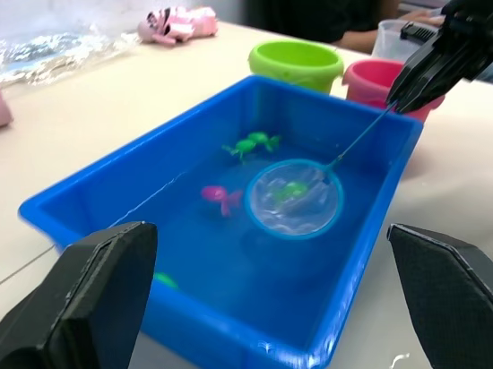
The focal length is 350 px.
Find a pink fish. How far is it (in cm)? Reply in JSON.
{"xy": [215, 194], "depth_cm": 32.2}
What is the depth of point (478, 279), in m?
0.066
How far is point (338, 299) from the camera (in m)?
0.183
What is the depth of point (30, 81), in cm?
54.1
